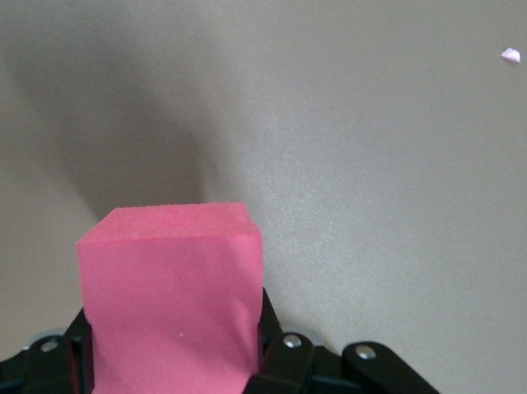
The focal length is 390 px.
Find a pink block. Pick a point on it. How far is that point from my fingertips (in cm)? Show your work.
Where the fingertips would meet: at (180, 302), depth ≈ 16.4 cm
Pink block: at (171, 274), depth ≈ 12.0 cm
Forward = object depth − fingertip depth = 12.0 − 16.4 = -4.4 cm
Right of the fingertips ≈ 0.0 cm
Down from the fingertips ≈ -2.5 cm
Distance = √(forward² + right² + down²) = √((-4.4)² + 0.0² + (-2.5)²) = 5.1 cm
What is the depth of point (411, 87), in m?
0.234
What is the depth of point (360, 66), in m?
0.233
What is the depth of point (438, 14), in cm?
22.9
